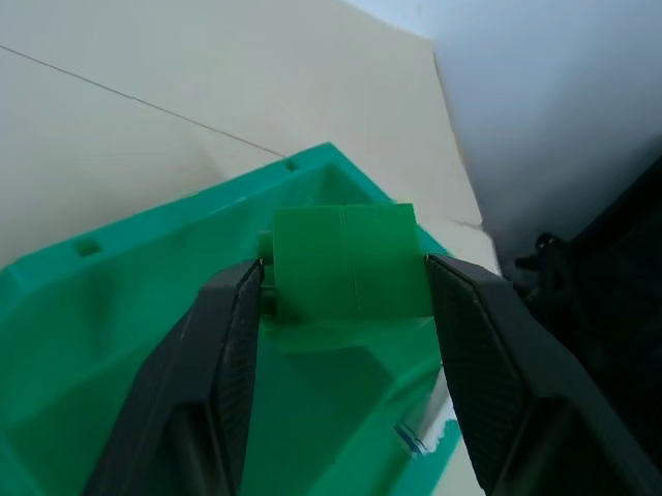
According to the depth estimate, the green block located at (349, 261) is 100 mm from the camera.
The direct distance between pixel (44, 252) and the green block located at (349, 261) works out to 95 mm.
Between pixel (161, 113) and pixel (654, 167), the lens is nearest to pixel (161, 113).
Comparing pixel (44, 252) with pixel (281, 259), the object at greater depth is pixel (44, 252).
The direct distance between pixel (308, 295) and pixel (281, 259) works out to 11 mm.
